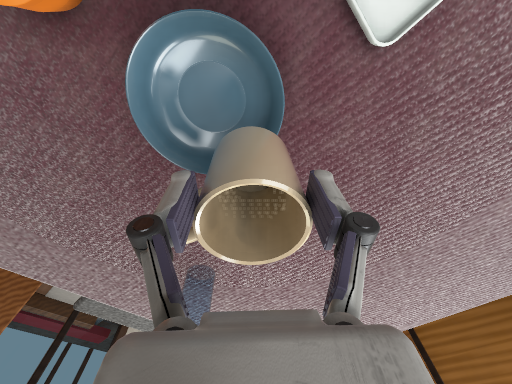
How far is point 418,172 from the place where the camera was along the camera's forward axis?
1.235 ft

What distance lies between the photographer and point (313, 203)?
0.132 meters

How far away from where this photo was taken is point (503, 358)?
1.328 m

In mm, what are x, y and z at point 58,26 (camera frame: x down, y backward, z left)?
(-186, -248, 222)

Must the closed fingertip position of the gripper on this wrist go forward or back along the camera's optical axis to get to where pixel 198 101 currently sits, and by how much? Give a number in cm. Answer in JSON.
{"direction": "forward", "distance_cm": 15.7}

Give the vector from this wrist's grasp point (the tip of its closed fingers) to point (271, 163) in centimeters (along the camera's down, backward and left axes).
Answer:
(-1.9, -0.1, -1.1)

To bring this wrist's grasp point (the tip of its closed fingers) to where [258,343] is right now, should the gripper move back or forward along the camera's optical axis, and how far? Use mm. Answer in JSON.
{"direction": "back", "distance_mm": 88}

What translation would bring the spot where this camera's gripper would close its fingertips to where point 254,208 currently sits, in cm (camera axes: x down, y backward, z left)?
(1.4, -7.1, 0.0)

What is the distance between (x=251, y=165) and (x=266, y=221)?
0.240ft

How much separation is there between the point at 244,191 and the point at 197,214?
9.9cm

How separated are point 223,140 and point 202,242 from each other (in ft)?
0.282

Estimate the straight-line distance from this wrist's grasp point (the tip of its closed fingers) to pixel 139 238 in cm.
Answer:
6.7

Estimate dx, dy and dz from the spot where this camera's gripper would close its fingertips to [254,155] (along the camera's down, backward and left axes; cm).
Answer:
(-2.5, -0.6, -0.1)

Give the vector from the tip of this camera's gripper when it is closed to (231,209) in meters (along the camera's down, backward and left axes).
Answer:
(0.014, -0.061, 0.020)

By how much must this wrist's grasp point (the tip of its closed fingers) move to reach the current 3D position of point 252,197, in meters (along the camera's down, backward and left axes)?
(0.004, -0.084, 0.002)

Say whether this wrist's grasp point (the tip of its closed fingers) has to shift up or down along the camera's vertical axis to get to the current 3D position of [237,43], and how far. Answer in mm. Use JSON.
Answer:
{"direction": "up", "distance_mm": 167}

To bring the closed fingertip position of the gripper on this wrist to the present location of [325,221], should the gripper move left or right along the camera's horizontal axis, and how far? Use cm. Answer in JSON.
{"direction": "right", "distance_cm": 3.7}

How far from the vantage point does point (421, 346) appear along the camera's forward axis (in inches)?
47.35

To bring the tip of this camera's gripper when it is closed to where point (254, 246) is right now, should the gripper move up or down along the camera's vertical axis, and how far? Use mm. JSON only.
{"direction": "down", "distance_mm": 41}

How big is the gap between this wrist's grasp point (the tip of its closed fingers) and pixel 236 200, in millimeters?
77
